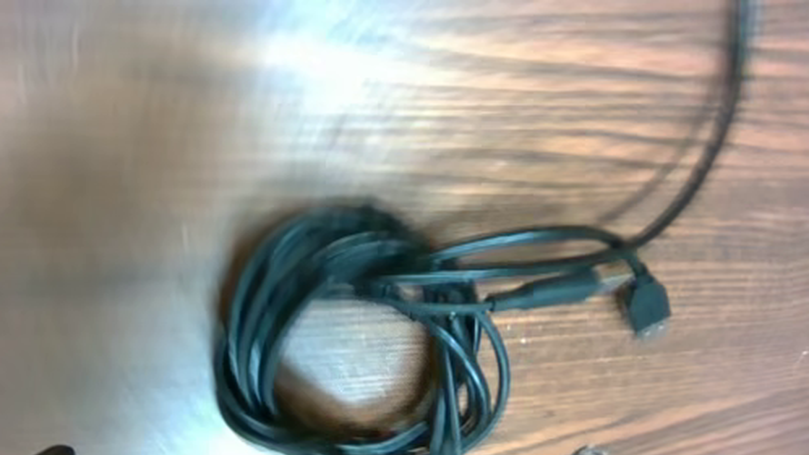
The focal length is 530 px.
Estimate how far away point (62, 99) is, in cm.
15.8
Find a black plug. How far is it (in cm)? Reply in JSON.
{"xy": [644, 293], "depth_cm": 22.3}
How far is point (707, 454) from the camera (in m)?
0.27
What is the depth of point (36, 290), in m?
0.18
